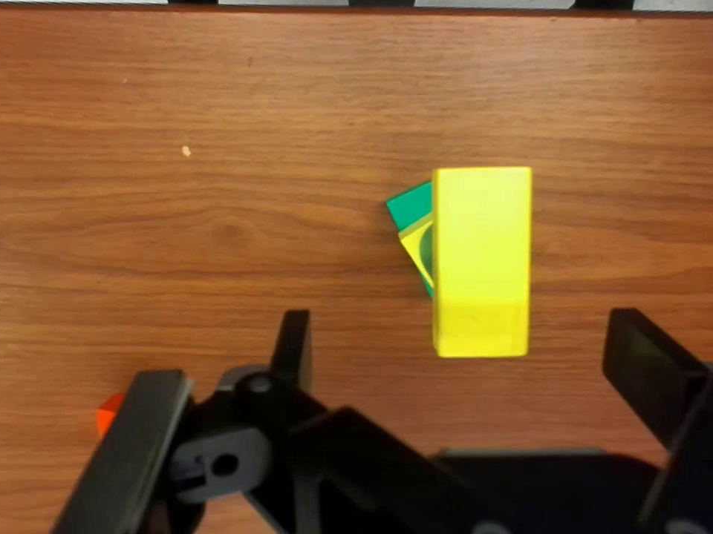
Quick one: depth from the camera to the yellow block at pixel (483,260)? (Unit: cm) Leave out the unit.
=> 17.6
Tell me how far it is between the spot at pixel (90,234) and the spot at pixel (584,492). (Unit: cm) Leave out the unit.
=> 29.0
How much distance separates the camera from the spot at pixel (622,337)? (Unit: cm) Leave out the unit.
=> 15.0
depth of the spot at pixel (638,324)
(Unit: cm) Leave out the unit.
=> 14.4
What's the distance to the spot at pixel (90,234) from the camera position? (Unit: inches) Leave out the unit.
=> 12.0
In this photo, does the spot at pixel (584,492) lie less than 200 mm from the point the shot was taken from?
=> yes
